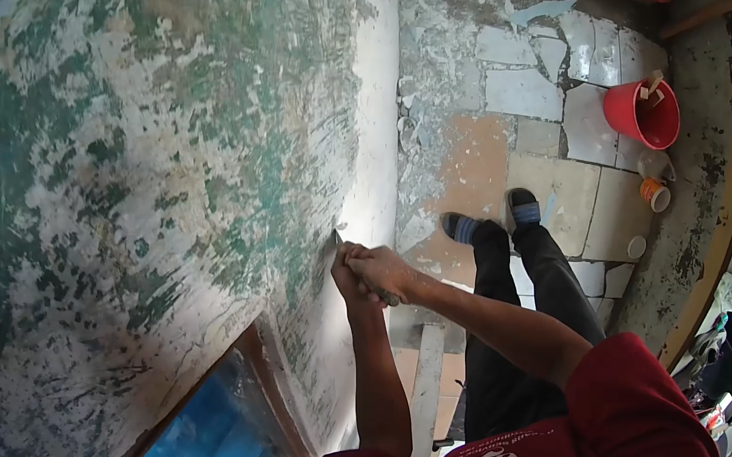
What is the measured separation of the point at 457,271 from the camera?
47.85 inches

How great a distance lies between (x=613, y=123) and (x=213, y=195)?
1314 mm

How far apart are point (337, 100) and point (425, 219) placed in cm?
76.6

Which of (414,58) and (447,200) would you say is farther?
(447,200)

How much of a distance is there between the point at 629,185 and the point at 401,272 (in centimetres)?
120.7

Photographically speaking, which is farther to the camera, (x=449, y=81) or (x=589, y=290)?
(x=589, y=290)

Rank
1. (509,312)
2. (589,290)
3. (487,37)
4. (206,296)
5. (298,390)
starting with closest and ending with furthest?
(206,296), (509,312), (298,390), (487,37), (589,290)

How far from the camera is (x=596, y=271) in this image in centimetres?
103.0

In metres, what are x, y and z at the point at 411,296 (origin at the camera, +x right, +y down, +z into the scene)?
(0.058, 0.087, 0.363)

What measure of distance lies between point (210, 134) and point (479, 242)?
38.63 inches

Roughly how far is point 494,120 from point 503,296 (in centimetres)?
63.1

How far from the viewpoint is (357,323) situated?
437 millimetres

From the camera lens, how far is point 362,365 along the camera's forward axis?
413mm

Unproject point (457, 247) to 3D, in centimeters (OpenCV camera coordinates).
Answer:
(37.1, 8.0, 114.6)

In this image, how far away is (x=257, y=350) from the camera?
34.2 cm

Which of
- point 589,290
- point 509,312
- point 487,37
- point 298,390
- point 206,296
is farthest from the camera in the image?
point 589,290

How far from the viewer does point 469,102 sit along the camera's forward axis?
943mm

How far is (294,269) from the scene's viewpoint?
400mm

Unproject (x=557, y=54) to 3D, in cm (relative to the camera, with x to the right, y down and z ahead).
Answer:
(71.1, -65.8, 77.3)

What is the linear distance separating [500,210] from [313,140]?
883mm

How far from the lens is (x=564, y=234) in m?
1.005

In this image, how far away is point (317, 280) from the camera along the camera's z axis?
1.565ft

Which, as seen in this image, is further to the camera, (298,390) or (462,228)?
(462,228)
